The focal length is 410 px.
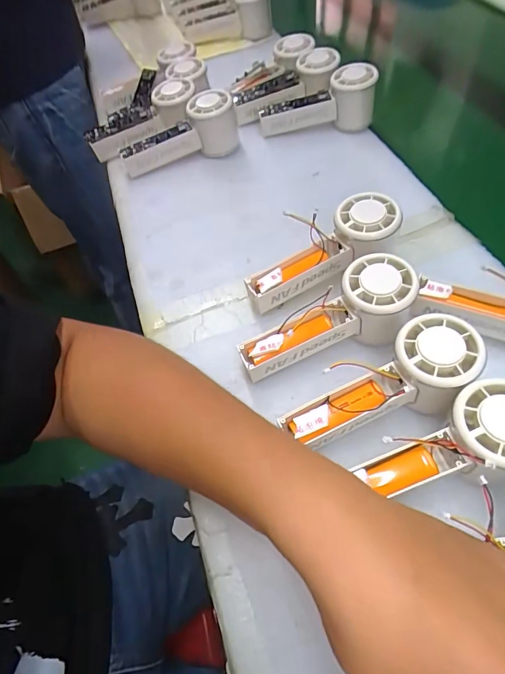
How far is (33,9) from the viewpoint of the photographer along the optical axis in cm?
61.1

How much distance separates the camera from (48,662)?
0.999 ft

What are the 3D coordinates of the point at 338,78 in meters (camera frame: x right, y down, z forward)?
(0.110, -0.331, 0.523)

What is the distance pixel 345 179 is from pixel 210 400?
0.361 metres

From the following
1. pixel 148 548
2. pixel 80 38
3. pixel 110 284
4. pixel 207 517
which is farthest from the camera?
pixel 110 284

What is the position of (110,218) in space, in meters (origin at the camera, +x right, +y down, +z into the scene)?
(-0.251, -0.208, 0.720)

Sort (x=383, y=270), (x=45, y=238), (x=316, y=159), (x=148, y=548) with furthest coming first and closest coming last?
(x=45, y=238)
(x=316, y=159)
(x=148, y=548)
(x=383, y=270)

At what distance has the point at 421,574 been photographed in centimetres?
15.6

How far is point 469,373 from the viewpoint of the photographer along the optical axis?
0.269 meters

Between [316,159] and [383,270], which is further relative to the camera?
[316,159]

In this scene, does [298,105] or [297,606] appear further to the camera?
[298,105]

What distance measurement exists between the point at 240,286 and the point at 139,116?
0.297m

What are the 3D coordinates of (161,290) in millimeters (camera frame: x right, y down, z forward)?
(-90, -47, 407)

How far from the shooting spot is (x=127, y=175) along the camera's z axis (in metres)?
0.515

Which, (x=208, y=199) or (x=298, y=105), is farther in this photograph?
(x=298, y=105)

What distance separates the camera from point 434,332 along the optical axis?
0.289m

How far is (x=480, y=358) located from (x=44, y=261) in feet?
3.935

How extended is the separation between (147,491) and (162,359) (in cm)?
25.6

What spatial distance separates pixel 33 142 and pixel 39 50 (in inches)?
6.37

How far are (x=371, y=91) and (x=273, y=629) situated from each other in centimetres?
56.5

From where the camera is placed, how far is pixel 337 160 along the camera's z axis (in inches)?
19.47

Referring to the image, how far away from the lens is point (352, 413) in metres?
0.282

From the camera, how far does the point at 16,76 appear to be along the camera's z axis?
736mm
